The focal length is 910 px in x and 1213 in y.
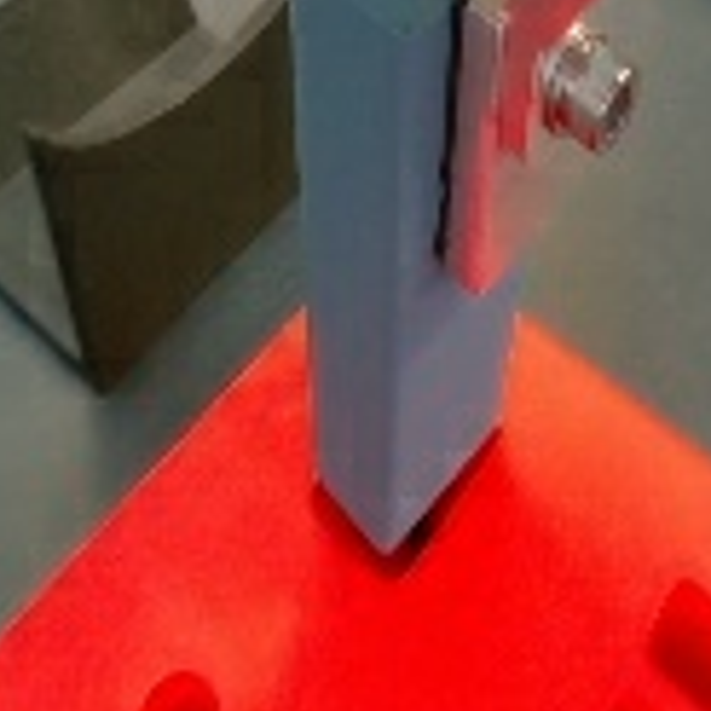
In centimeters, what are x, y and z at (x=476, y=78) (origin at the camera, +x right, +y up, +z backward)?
(1.7, 2.8, -12.3)

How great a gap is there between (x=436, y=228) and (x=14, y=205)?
8.45 inches

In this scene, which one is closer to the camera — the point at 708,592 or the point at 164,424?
the point at 708,592

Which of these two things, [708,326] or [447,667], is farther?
[708,326]

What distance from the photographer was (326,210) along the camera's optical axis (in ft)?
0.490

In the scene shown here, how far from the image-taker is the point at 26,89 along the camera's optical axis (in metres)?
0.322

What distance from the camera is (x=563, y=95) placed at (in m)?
0.118

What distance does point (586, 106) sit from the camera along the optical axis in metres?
0.115

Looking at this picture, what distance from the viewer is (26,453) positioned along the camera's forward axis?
0.270m

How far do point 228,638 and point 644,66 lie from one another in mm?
266

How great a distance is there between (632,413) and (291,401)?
0.081m

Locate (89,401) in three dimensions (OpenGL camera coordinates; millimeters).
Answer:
(-81, -11, -279)

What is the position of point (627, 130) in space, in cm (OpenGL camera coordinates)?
(10.5, 6.5, -34.5)

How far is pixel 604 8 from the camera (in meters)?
0.386

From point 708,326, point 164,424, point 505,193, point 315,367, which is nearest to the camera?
point 505,193

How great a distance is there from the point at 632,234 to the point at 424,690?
182mm

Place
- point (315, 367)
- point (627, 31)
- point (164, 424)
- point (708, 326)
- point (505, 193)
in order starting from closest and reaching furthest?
point (505, 193)
point (315, 367)
point (164, 424)
point (708, 326)
point (627, 31)

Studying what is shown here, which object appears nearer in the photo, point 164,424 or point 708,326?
point 164,424

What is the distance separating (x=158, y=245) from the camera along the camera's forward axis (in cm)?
27.7

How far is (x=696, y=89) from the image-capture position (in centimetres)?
35.9

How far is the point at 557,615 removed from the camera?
18.7 cm

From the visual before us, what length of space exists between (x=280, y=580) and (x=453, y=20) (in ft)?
0.336

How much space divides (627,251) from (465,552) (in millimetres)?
150
